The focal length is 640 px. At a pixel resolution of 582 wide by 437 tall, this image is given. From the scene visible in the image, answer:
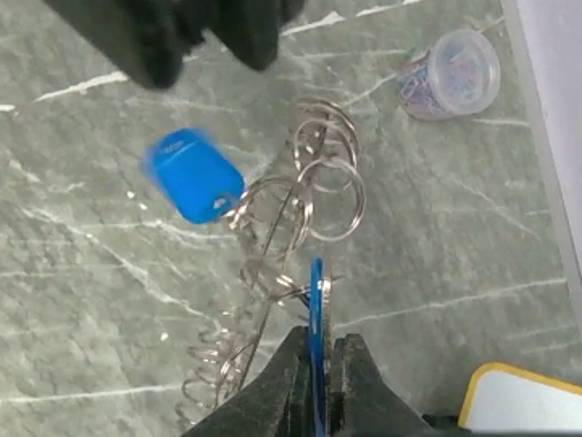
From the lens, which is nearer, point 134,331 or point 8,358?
point 8,358

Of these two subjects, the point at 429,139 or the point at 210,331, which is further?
the point at 429,139

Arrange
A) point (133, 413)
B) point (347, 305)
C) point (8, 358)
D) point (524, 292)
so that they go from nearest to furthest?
1. point (8, 358)
2. point (133, 413)
3. point (347, 305)
4. point (524, 292)

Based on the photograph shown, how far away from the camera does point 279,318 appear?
44.2cm

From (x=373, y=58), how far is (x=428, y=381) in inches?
10.20

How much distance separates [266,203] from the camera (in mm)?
446

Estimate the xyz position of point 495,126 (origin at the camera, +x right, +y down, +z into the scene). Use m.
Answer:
(0.174, -0.078, 0.532)

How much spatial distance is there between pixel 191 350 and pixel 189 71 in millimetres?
182

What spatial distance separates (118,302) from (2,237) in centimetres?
7.5

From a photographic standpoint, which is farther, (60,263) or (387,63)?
(387,63)

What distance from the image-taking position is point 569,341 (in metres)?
0.574

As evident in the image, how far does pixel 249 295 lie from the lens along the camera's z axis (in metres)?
0.437

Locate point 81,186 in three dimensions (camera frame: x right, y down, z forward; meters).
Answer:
(-0.125, -0.019, 0.399)

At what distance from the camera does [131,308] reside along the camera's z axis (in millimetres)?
411

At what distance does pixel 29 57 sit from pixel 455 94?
0.276 metres

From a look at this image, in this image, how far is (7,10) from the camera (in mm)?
383

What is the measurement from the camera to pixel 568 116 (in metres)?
0.553

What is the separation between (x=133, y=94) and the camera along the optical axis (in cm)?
41.1

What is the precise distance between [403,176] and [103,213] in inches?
8.82

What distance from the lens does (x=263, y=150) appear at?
17.57 inches

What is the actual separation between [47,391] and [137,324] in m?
0.065

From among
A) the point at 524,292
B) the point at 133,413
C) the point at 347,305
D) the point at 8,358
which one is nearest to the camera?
the point at 8,358

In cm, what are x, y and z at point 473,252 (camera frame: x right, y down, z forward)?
(15.4, 2.9, 52.4)
